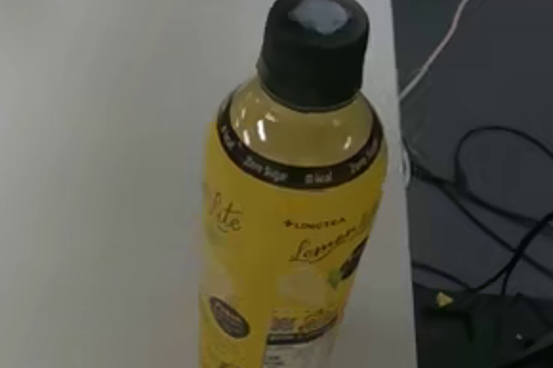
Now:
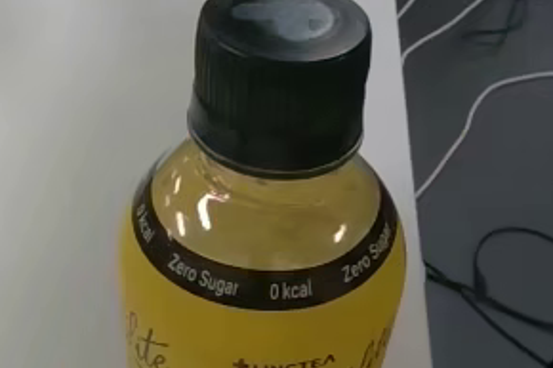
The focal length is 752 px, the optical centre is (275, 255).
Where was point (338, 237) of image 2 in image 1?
[347, 145]
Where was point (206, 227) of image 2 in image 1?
[263, 137]
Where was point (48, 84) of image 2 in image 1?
[85, 6]
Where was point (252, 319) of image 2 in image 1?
[295, 195]
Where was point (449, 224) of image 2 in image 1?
[433, 122]
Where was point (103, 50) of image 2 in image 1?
out of view
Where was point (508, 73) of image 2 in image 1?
out of view
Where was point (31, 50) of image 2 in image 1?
out of view
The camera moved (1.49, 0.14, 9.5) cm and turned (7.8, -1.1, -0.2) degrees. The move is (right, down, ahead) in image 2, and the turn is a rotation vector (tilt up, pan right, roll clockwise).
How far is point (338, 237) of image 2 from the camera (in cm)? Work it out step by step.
Same point in image 1: (347, 145)
Lens distortion: small
Corrected for the turn = (347, 145) rotated by (-7.8, 1.1, 0.2) degrees = (361, 248)
Shift in x = 361 - 338 = 23 px
Pixels from centre = 361 - 275 = 86 px
Depth = (focal length * move right - pixels from centre * move ahead) / shift = (752 * 1.49 - 86 * 9.5) / 23 = (1120.48 - 817) / 23 = 303.48 / 23 = 13.2 cm
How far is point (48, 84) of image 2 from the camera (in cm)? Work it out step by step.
Same point in image 1: (85, 6)
Lens distortion: small
Corrected for the turn = (85, 6) rotated by (-7.8, 1.1, 0.2) degrees = (107, 116)
Shift in x = 107 - 48 = 59 px
Pixels from centre = 107 - 275 = -168 px
Depth = (focal length * move right - pixels from centre * move ahead) / shift = (752 * 1.49 - (-168) * 9.5) / 59 = (1120.48 - (-1596)) / 59 = 2716.48 / 59 = 46.0 cm
